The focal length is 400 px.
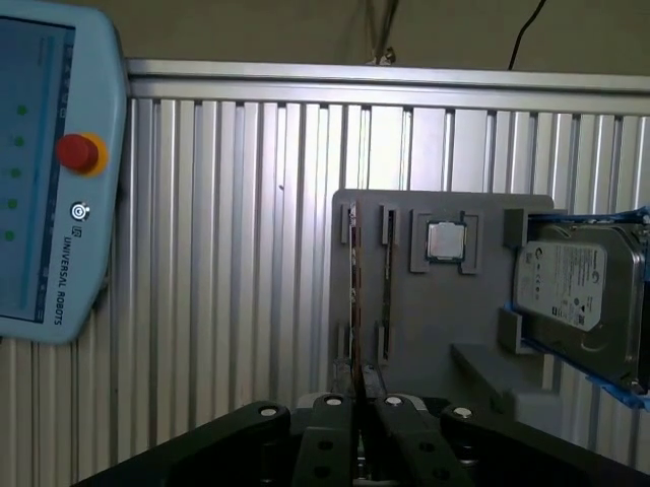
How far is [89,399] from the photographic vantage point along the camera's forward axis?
39.5 centimetres

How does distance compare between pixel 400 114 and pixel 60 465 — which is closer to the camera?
pixel 400 114

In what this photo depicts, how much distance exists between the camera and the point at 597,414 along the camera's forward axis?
389 millimetres

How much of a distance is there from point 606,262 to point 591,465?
218mm

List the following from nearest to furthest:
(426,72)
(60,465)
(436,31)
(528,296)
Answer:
(528,296)
(426,72)
(60,465)
(436,31)

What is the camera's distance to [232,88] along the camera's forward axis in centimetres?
37.5

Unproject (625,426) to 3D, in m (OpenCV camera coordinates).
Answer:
(0.293, 0.175, 0.389)

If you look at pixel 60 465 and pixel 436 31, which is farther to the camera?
pixel 436 31

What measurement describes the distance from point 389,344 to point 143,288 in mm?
240

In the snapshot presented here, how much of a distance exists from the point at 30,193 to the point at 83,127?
7.7cm

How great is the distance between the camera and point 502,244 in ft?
1.219

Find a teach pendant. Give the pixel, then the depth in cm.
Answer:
(50, 172), 34.7 cm

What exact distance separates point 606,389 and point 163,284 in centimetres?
36.5

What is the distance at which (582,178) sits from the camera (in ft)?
1.228

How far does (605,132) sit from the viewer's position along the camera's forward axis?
1.220 ft

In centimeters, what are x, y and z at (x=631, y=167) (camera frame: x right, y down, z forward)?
(28.8, -7.5, 37.4)

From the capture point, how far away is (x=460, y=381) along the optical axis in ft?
1.252

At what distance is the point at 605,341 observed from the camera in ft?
0.827
